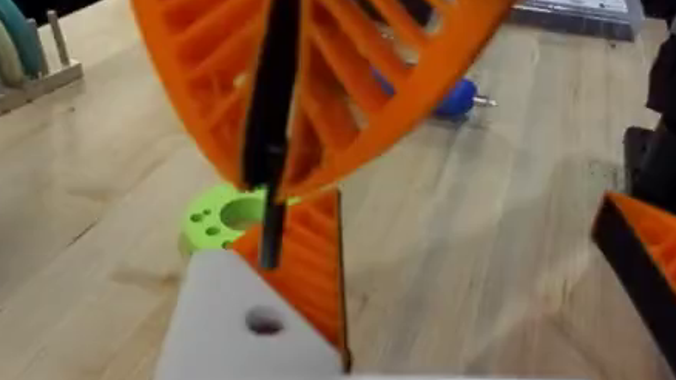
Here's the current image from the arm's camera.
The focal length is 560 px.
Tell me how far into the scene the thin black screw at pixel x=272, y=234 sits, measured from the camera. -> 11.3 centimeters
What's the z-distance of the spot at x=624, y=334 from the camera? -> 36.1 centimeters
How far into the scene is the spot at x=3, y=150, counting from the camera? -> 48.8 centimeters
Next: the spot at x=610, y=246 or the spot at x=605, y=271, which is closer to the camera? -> The spot at x=610, y=246
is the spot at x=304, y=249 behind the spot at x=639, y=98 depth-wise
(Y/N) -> N
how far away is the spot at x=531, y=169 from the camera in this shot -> 50.6 centimeters
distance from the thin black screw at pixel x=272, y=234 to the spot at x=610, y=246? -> 13.0 centimeters
